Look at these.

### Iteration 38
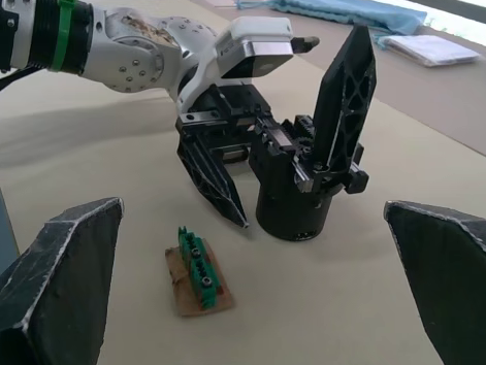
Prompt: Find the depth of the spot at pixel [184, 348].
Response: ~19.5 centimetres

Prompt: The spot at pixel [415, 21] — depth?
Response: ~72.3 centimetres

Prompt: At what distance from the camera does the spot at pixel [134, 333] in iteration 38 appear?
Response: ~19.8 centimetres


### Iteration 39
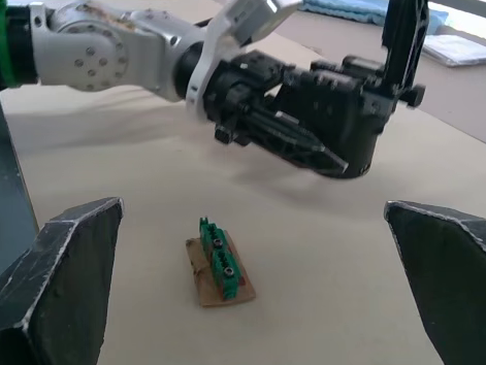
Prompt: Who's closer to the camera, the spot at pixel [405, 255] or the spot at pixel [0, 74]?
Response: the spot at pixel [405, 255]

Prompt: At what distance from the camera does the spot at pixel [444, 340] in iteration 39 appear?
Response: ~8.2 centimetres

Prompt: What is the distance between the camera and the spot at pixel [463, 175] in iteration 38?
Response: ~34.8 centimetres

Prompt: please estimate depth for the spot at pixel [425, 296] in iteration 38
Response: ~9.2 centimetres

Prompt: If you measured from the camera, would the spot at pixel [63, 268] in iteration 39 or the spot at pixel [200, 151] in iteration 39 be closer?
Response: the spot at pixel [63, 268] in iteration 39

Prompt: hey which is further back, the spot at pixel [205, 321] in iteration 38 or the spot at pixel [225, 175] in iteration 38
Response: the spot at pixel [225, 175] in iteration 38

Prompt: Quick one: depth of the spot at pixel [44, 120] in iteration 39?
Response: ~34.2 centimetres

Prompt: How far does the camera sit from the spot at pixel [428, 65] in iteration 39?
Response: ~57.4 centimetres

